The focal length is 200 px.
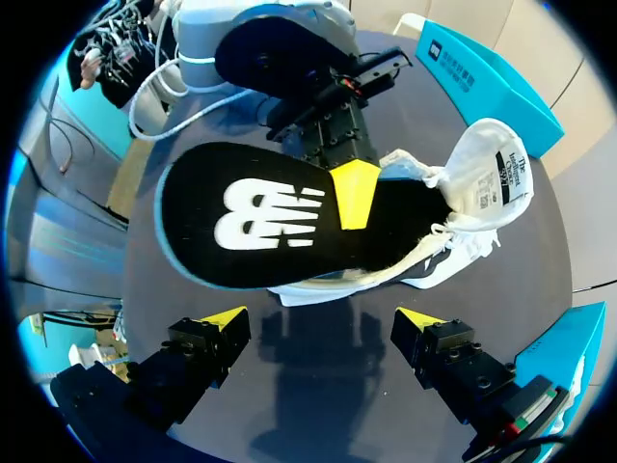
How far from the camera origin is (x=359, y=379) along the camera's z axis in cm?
18.3

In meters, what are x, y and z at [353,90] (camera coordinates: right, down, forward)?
(0.020, -0.096, 0.106)

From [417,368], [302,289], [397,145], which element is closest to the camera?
[417,368]

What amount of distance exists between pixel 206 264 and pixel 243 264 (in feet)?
0.048

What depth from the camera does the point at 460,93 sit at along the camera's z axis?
26.6 cm

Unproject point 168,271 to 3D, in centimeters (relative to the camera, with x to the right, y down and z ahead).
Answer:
(-21.0, 4.7, 21.6)

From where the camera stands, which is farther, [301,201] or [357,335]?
[357,335]

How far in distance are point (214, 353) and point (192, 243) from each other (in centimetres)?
4.6

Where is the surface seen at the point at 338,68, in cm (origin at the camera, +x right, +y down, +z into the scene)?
(1.1, -11.2, 10.0)

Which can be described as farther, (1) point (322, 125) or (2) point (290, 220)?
(1) point (322, 125)

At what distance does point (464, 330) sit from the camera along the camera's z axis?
0.062 metres

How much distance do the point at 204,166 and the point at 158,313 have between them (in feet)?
0.870

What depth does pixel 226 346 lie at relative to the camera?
7.6 cm

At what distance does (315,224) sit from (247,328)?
2.87 inches

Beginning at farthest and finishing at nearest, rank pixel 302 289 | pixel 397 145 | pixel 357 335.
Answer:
pixel 397 145
pixel 357 335
pixel 302 289

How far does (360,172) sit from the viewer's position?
104mm

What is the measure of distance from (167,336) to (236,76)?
0.303m

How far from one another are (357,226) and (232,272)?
70 millimetres

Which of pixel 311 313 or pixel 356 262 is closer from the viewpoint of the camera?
pixel 356 262

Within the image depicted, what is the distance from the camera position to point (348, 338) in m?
0.197

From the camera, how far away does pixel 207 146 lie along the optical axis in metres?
0.064

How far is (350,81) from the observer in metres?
0.104

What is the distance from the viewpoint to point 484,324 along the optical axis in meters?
0.192
